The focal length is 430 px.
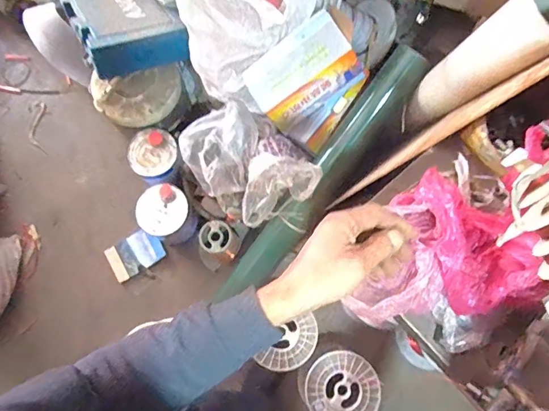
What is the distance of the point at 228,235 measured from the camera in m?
1.337

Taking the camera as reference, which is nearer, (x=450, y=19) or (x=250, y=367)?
(x=450, y=19)

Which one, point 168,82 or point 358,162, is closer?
point 358,162

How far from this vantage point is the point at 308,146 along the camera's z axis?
1.193 m

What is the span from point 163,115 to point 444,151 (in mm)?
944

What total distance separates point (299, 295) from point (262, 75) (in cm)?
79.8

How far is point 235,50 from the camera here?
109.4 centimetres

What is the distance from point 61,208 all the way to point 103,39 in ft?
2.403

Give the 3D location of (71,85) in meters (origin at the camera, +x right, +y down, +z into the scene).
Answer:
(-0.839, -0.496, 1.764)

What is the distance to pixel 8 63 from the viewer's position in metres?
1.748

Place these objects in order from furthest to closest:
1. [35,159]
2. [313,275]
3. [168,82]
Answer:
[35,159] > [168,82] > [313,275]

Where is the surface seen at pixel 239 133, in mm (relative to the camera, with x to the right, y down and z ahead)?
(-98, -198, 1175)

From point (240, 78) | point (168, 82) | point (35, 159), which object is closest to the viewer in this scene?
point (240, 78)

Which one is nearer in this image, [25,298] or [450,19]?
[450,19]

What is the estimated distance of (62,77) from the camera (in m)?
1.730

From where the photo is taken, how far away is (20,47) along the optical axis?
1.757 metres

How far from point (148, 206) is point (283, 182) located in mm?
495

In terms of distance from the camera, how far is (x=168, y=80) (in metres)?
1.377

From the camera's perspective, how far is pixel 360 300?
67.1cm

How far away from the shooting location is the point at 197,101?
165.8cm

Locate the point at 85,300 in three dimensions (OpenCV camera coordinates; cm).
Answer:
(-67.6, 34.3, 152.8)

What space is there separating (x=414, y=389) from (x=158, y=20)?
1.517 meters

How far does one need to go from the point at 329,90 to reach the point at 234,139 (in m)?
0.287
